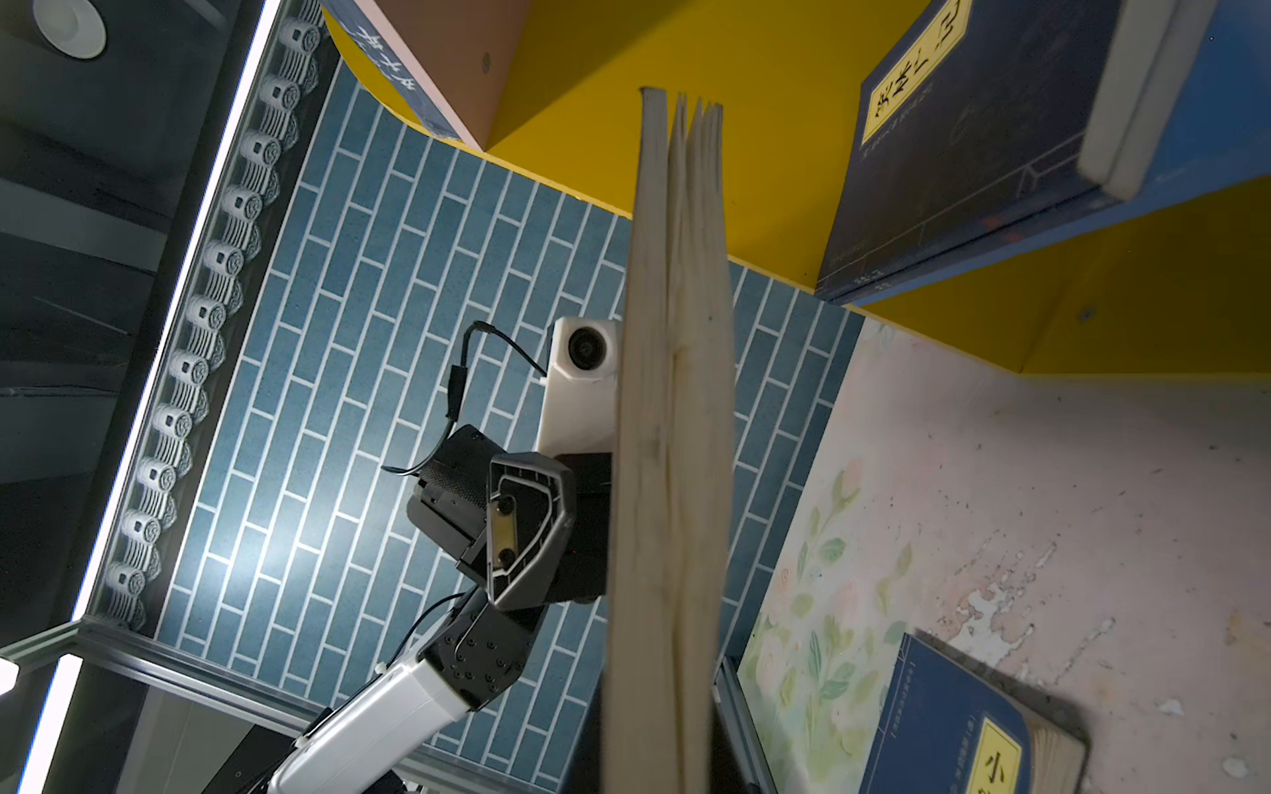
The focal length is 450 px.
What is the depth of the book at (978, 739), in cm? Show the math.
Actual span: about 12.5 cm
Edges: (882, 713), (1081, 768)
Span in the image = sqrt((1081 - 882)^2 + (768 - 713)^2) = 206 px
Distance = focal length * actual span / span in the image = 450 * 12.5 / 206 = 27.3 cm
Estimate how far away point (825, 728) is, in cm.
39.6
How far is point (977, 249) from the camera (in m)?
0.170
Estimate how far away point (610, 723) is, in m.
0.061
